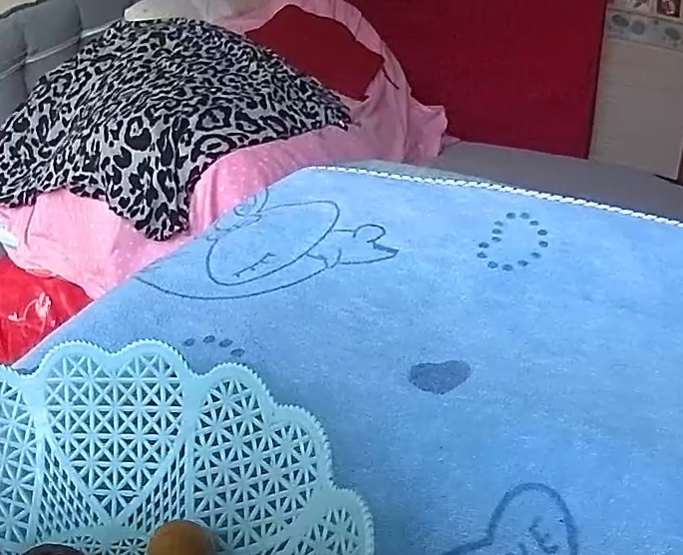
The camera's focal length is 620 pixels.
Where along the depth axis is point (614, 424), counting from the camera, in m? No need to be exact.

Approx. 0.3 meters.

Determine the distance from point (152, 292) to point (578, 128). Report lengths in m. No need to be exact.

Approx. 3.2 meters.

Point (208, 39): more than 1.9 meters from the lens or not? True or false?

False.

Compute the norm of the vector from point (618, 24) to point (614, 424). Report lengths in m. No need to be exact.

Approx. 3.6 meters.

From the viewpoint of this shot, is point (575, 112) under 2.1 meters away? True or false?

False.

